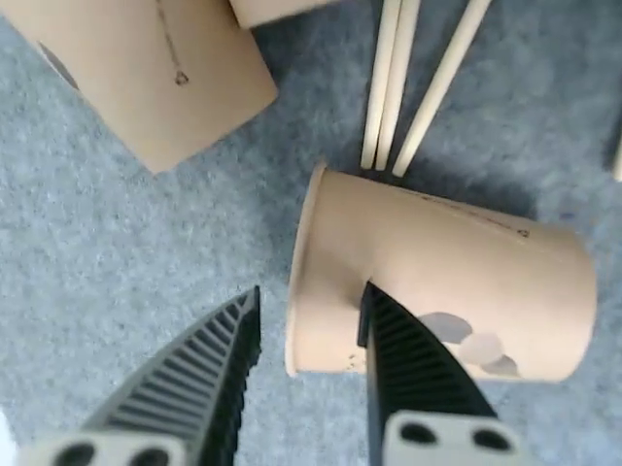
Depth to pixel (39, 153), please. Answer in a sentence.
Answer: Relative to the camera, pixel (39, 153) sits at a depth of 204 mm.
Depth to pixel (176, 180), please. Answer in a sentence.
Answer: Relative to the camera, pixel (176, 180) sits at a depth of 198 mm.
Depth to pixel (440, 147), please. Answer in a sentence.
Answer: Relative to the camera, pixel (440, 147) sits at a depth of 172 mm.
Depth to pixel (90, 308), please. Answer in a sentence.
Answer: Relative to the camera, pixel (90, 308) sits at a depth of 226 mm.
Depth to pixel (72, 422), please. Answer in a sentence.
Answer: Relative to the camera, pixel (72, 422) sits at a depth of 262 mm.
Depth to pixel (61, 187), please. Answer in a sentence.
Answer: Relative to the camera, pixel (61, 187) sits at a depth of 206 mm.
